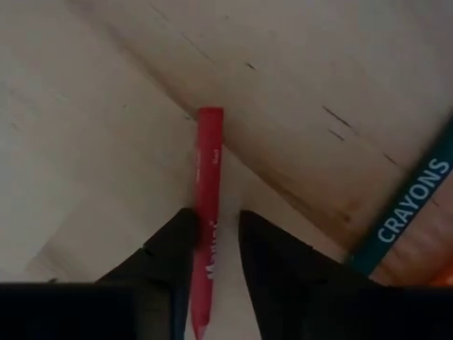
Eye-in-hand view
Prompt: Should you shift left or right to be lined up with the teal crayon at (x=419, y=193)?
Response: right

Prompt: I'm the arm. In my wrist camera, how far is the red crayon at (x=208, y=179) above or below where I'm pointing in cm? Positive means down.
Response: -2.0

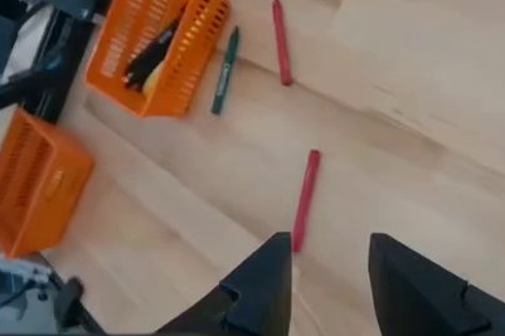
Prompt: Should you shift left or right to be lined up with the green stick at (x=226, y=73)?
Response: left

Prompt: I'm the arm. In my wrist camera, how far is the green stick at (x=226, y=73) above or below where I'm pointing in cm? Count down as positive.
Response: -1.3

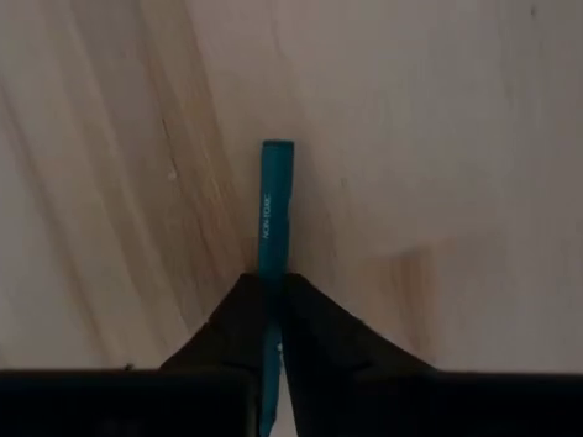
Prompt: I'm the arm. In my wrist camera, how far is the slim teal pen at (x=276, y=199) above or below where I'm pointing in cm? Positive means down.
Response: -2.8

